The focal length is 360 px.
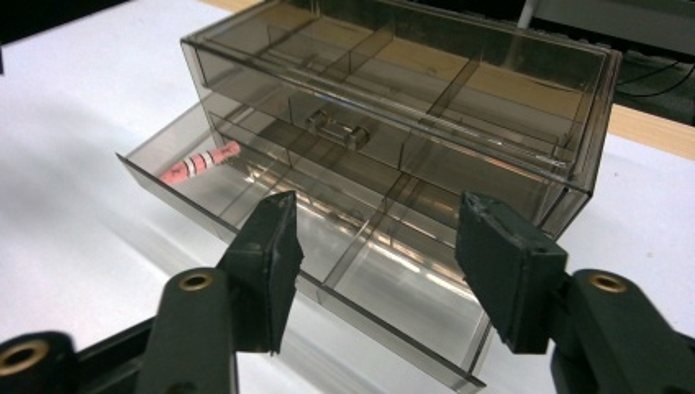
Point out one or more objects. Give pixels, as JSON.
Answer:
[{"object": "small clear handle", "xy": [336, 128]}]

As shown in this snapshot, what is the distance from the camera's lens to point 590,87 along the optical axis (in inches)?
7.80

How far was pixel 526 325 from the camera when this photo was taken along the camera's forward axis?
72 mm

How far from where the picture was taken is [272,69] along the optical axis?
19.5 cm

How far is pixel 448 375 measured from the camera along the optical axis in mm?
140

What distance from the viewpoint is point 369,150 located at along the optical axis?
0.623ft

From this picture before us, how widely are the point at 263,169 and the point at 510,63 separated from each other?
18.6 centimetres

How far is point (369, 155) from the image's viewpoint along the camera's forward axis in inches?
7.57

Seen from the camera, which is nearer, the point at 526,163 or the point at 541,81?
the point at 526,163

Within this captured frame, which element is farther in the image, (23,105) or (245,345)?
(23,105)

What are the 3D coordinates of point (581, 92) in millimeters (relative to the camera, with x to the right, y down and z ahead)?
(146, -64, 220)

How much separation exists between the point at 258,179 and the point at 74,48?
333 millimetres

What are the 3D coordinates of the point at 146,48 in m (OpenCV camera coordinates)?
(-0.238, -0.176, 0.421)

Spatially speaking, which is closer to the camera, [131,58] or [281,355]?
[281,355]

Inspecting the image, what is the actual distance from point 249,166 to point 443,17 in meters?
0.175

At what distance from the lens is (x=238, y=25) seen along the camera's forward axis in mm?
235

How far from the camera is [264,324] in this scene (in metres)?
0.073

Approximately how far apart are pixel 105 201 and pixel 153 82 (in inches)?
6.47
